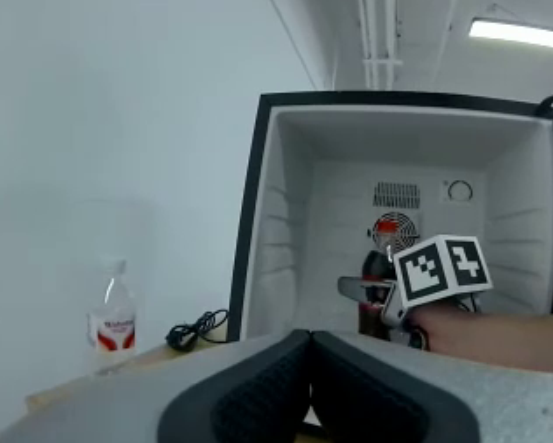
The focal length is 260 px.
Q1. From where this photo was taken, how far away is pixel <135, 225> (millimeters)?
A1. 636 millimeters

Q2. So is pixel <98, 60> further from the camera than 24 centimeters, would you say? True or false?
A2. true

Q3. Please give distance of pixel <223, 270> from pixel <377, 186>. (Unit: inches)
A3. 28.1 inches

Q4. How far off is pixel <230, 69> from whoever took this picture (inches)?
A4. 35.8 inches

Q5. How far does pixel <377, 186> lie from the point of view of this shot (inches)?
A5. 19.3 inches

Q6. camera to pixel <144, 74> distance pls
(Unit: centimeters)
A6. 58.4 centimeters

